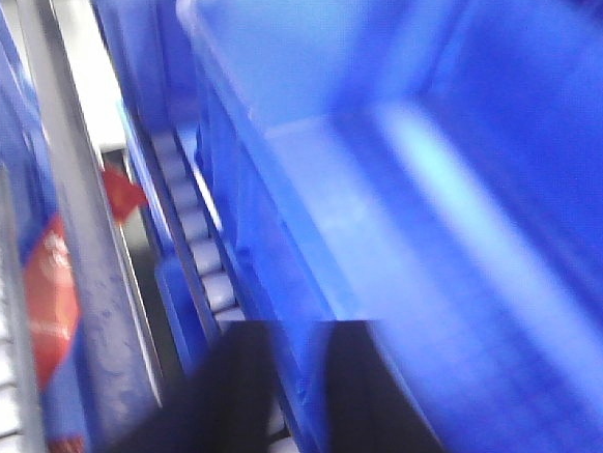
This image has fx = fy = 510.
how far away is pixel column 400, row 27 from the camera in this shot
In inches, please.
19.2 inches
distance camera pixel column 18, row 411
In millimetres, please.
366 millimetres
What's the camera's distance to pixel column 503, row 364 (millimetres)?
409 millimetres
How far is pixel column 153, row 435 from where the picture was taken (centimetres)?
7.7 centimetres
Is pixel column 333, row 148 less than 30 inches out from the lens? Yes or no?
Yes
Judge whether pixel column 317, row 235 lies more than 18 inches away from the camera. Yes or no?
No
